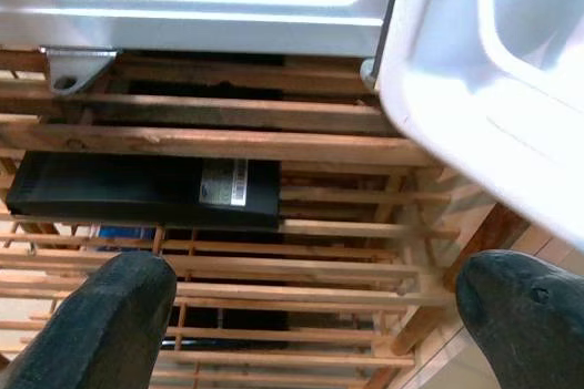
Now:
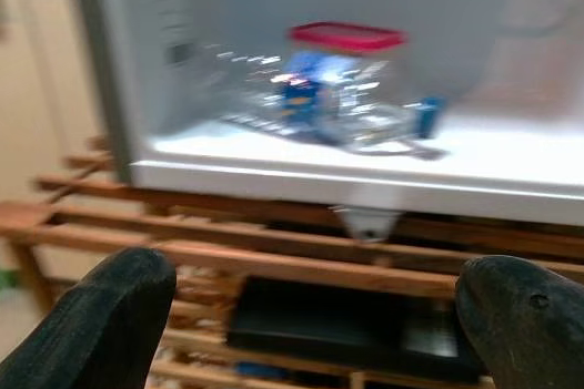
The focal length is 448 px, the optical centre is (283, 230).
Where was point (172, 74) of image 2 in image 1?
out of view
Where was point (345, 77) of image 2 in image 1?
out of view
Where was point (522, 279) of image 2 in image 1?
on the gripper
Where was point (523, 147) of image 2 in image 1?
out of view
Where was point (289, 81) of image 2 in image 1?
out of view
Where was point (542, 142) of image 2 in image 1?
out of view
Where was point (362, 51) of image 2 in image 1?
out of view
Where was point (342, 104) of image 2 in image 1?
out of view
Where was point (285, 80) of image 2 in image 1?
out of view
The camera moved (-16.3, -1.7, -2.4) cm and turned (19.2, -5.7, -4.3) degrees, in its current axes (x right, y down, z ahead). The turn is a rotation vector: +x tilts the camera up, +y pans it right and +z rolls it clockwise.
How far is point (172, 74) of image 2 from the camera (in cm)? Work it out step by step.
Match in image 1: out of view, so can't triangulate
Estimated depth ≈ 35.8 cm
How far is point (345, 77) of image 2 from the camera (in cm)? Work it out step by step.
Match in image 1: out of view, so can't triangulate
Estimated depth ≈ 31.1 cm
